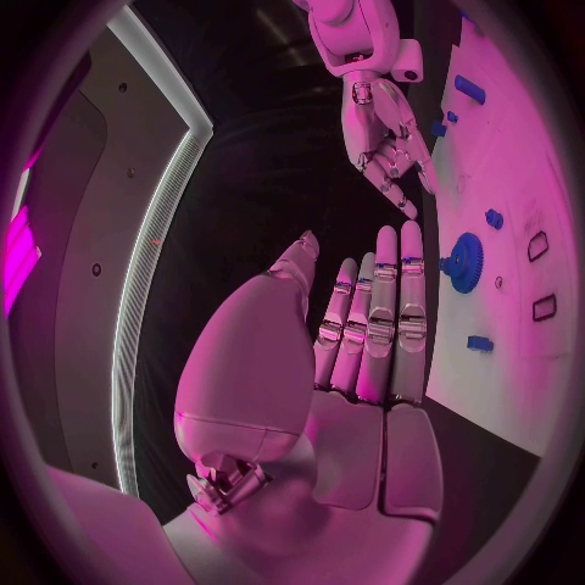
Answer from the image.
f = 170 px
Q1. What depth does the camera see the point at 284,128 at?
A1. About 877 mm.

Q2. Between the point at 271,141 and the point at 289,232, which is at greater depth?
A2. The point at 271,141 is further.

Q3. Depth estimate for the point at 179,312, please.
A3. 839 mm.

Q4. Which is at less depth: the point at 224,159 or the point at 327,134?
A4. The point at 327,134 sits closer.

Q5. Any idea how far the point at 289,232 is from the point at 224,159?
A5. Around 808 mm, point to point.

